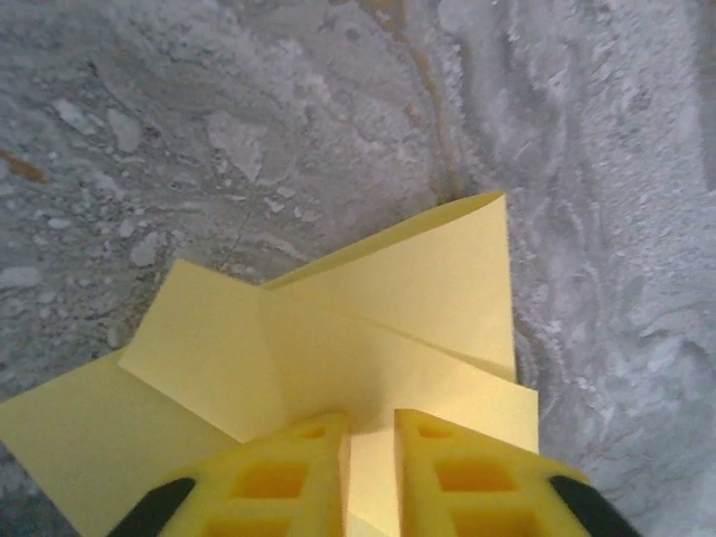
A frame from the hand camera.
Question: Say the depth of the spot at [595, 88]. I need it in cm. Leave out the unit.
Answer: 10.7

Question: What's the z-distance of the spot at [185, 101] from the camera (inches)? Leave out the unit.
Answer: 2.5

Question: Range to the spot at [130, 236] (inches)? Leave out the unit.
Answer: 2.5

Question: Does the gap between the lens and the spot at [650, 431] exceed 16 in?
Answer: no

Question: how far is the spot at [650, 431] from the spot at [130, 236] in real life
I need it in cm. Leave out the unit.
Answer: 22.1

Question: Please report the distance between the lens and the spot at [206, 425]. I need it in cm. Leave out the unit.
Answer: 7.2

